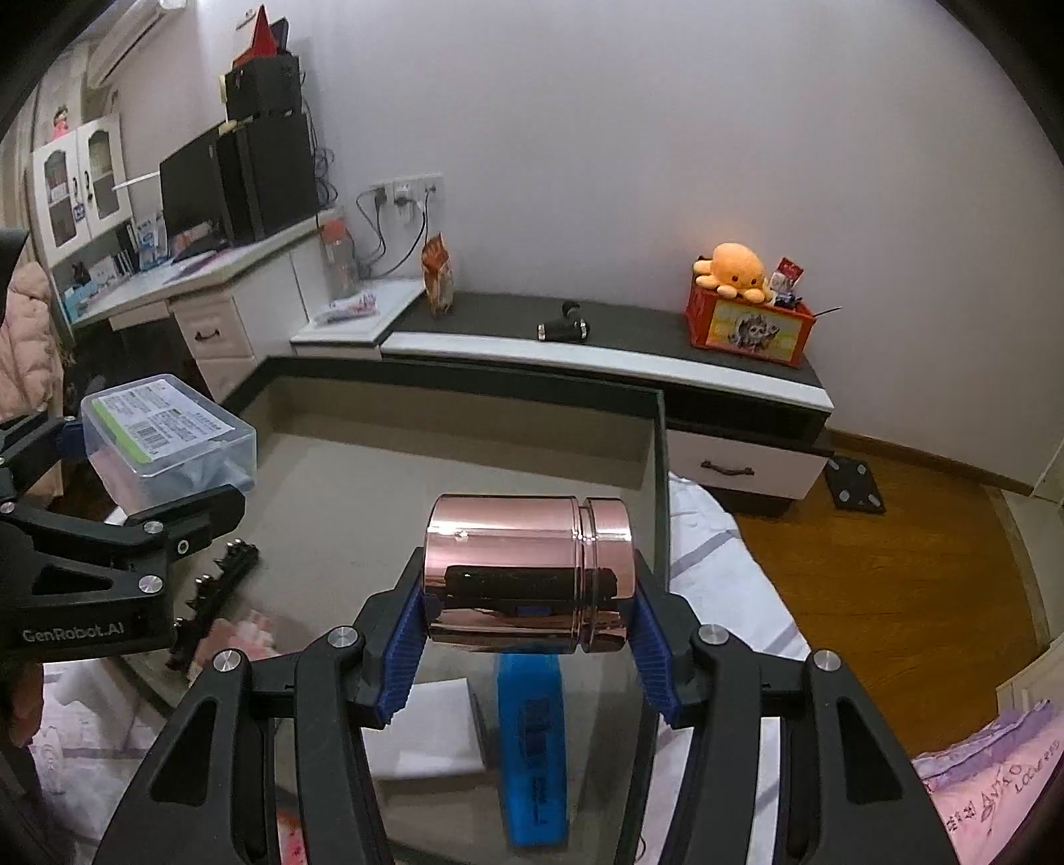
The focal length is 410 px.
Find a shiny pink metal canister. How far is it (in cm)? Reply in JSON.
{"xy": [519, 571], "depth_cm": 9.4}
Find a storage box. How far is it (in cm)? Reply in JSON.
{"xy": [175, 446], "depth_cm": 10.7}
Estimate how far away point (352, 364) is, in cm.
24.9
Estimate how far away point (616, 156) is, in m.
0.85
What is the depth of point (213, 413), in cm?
13.2
